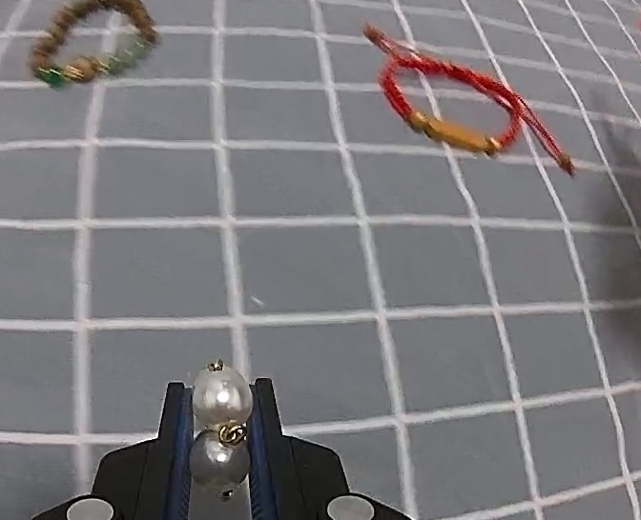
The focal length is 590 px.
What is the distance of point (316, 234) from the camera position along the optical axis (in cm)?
21.2

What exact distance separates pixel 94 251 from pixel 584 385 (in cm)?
19.1

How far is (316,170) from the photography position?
0.227 meters

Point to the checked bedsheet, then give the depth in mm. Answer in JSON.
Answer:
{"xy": [30, 228], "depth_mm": 184}

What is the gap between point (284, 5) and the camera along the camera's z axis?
28.5cm

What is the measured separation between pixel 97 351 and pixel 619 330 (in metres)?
0.209

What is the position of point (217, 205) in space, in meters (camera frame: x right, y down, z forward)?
(-0.037, -0.020, 0.208)

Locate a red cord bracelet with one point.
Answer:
(460, 101)

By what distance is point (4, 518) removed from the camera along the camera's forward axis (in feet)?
0.457

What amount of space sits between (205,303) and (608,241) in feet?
0.617

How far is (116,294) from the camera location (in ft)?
0.595

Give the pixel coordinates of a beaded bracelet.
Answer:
(93, 38)

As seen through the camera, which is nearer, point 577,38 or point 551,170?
point 551,170

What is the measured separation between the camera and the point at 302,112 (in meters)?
0.242

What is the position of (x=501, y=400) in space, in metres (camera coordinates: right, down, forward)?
(0.066, 0.049, 0.200)

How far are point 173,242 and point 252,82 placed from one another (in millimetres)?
90

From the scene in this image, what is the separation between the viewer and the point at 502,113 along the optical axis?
275mm

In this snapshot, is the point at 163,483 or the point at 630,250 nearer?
the point at 163,483

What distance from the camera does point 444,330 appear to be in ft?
0.678

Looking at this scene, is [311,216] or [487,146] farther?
[487,146]
